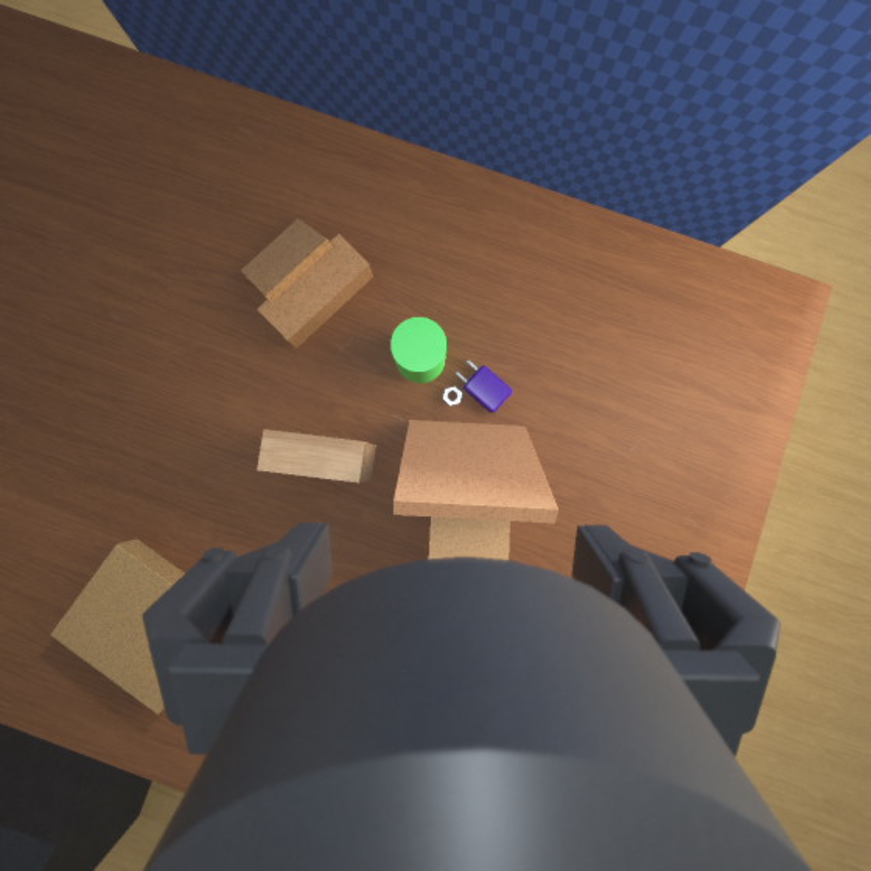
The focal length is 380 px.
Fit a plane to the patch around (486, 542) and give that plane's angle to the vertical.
90 degrees

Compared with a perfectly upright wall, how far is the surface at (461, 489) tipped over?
32 degrees

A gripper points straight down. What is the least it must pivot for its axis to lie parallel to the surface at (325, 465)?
90 degrees

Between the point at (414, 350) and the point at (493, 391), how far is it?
10.3 cm

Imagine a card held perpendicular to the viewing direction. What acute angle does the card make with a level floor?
4 degrees

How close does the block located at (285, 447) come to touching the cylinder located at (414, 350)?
8.5 cm

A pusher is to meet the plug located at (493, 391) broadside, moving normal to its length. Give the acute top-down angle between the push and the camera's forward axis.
42 degrees

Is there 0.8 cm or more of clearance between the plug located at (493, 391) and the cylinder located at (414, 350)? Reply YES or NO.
YES

